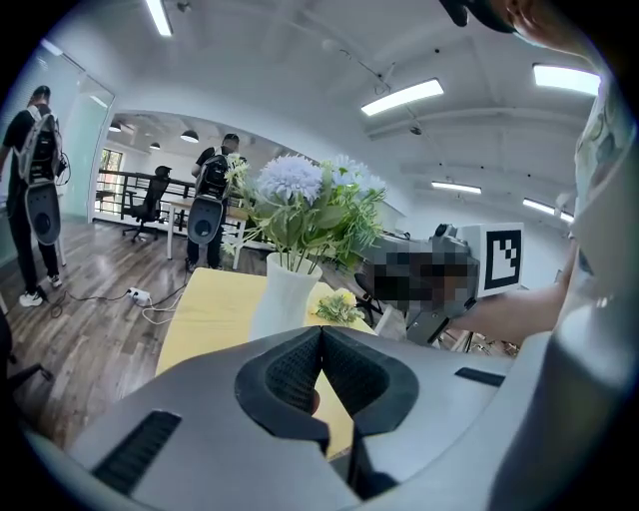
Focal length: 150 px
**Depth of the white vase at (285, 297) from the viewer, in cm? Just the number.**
19.6

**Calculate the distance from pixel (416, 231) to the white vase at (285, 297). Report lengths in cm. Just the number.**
584.5

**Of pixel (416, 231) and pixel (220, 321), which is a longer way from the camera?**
pixel (416, 231)

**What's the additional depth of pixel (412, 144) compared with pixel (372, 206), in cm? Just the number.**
263.3

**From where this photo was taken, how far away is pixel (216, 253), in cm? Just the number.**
154.1

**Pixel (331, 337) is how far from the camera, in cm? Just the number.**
6.9

